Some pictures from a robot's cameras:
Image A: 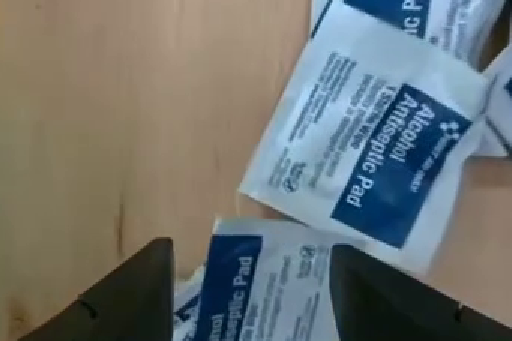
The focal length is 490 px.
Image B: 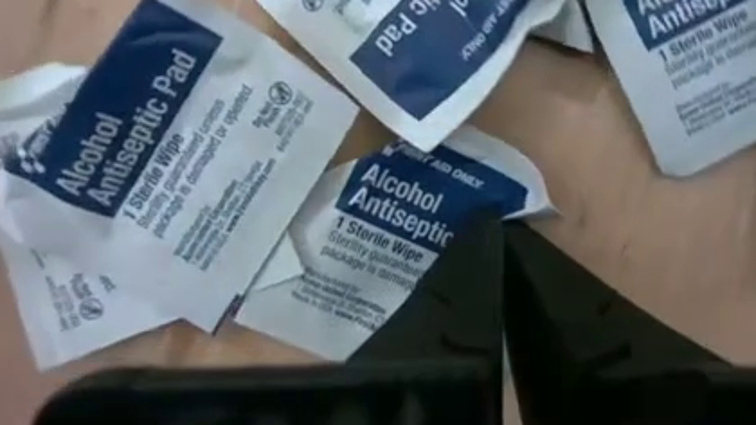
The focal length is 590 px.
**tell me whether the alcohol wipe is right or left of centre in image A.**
Right.

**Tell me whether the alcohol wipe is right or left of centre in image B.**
Left.

